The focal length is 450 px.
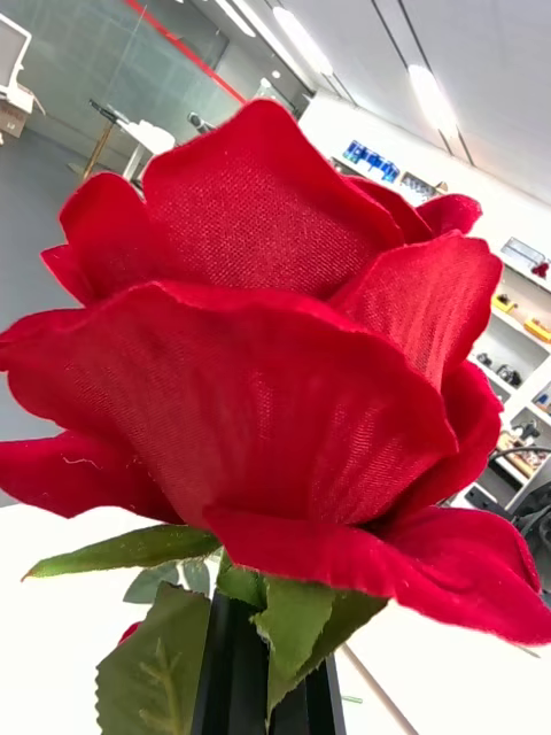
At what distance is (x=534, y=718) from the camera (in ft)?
2.24

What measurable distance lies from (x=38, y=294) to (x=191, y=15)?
3805 millimetres

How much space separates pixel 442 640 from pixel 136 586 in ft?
1.65

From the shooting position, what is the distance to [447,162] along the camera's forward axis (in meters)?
5.37

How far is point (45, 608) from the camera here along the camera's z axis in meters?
0.41

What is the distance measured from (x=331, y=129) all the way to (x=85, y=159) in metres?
3.08

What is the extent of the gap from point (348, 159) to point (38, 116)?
138.42 inches

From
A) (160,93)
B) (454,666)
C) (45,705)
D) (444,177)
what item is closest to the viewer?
(45,705)

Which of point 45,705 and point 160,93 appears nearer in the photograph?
point 45,705

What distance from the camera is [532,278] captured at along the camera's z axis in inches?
196.34

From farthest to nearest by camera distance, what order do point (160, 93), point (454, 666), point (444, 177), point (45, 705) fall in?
point (444, 177) → point (160, 93) → point (454, 666) → point (45, 705)

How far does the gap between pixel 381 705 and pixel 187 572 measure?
286 mm

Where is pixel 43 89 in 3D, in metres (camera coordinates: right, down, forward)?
(-2.151, -2.612, 4.161)

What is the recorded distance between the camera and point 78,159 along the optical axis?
4685 millimetres

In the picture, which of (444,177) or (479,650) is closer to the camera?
(479,650)

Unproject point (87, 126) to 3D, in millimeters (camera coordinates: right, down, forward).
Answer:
(-1873, -2440, 4508)

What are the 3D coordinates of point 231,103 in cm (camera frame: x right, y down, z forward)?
(-48.1, -304.5, 514.6)

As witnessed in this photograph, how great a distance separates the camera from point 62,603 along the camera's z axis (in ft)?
1.38

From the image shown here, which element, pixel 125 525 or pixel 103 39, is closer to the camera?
pixel 125 525

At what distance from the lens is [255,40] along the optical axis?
16.324 ft

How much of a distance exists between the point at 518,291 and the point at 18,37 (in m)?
5.08

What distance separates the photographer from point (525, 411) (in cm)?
513.0

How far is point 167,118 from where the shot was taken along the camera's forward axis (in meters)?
4.85
